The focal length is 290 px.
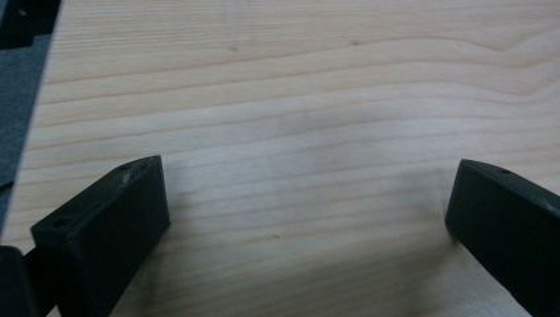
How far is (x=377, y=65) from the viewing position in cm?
12.4

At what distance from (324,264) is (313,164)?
0.114 feet

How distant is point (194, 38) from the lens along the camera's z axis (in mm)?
130

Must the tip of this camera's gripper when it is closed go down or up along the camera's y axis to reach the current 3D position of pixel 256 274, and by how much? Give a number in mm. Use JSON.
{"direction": "down", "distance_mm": 30}

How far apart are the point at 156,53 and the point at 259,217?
0.09m

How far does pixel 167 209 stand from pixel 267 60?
75 millimetres

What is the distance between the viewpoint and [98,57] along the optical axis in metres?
0.12

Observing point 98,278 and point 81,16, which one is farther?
point 81,16

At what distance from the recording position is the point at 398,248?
9.3cm

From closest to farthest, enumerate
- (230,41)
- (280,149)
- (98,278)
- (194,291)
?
1. (98,278)
2. (194,291)
3. (280,149)
4. (230,41)

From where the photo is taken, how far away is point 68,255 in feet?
0.17

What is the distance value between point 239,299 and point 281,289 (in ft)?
0.04

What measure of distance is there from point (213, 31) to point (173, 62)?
2.5 centimetres

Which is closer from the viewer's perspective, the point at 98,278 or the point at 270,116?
the point at 98,278

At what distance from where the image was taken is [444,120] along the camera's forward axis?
11.3 cm

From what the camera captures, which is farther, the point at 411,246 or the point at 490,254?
the point at 411,246

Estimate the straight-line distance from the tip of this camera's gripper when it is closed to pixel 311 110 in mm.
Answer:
26

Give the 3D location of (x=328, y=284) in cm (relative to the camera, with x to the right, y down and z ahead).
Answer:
(1.5, 3.9, 8.9)

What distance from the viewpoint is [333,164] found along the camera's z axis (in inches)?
4.13

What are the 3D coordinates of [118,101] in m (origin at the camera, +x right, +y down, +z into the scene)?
(-0.065, -0.023, 0.116)

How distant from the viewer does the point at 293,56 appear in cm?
12.6

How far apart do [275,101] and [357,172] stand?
4.3 cm

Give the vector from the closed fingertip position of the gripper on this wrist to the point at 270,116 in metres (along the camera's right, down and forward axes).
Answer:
(-0.014, -0.023, 0.001)

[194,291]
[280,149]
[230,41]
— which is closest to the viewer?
[194,291]

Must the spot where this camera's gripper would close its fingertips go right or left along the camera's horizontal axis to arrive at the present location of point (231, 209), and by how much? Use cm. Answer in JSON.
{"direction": "left", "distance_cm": 2.7}

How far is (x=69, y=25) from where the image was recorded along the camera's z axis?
133mm

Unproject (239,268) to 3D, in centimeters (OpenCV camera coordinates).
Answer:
(-1.2, 3.5, 9.0)
